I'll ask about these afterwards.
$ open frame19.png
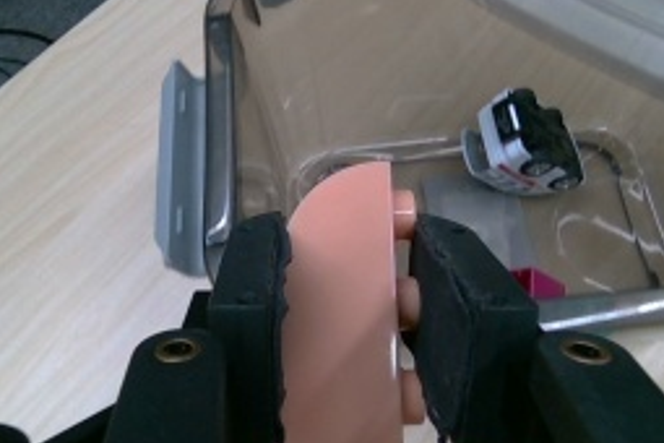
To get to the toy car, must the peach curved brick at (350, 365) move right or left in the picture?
right
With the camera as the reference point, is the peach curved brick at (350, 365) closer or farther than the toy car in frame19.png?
closer
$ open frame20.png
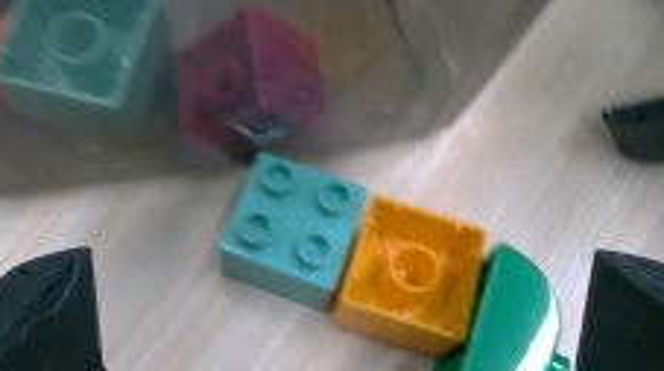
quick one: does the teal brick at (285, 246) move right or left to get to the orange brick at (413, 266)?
right
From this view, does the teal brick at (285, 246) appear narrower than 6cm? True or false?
true
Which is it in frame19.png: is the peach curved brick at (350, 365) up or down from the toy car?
down
